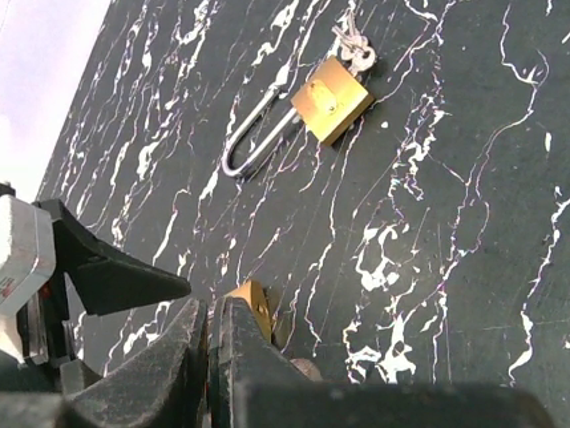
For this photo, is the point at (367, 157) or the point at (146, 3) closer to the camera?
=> The point at (367, 157)
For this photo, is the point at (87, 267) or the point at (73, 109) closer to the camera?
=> The point at (87, 267)
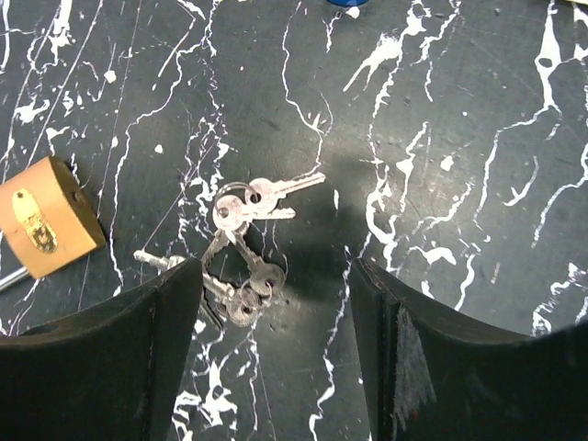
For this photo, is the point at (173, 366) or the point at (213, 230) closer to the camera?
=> The point at (173, 366)
